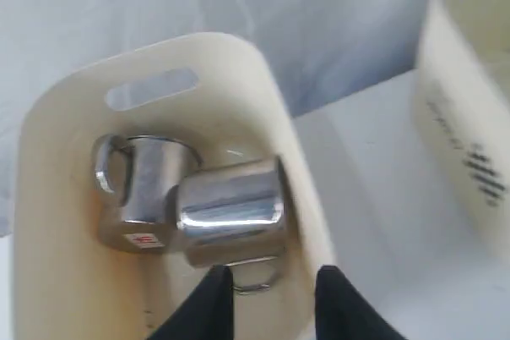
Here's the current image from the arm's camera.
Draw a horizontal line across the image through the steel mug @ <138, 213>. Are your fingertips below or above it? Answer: below
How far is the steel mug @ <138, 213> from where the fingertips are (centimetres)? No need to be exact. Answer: 25 centimetres
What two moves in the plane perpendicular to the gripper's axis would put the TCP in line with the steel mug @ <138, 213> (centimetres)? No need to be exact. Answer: left by 11 centimetres, down by 7 centimetres
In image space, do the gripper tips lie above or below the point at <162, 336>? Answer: above
